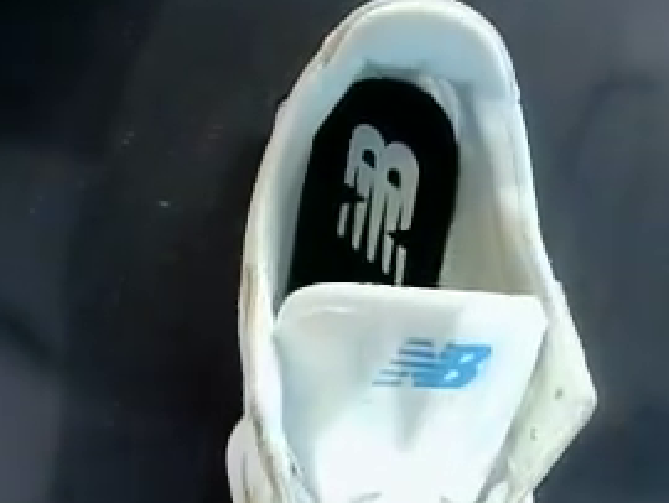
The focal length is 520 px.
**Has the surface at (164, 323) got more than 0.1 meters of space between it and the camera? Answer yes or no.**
Yes.

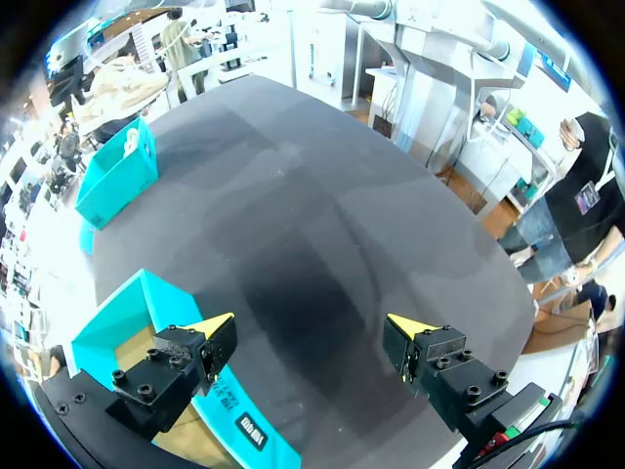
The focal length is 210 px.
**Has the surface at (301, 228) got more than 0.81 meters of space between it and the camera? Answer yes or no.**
No.

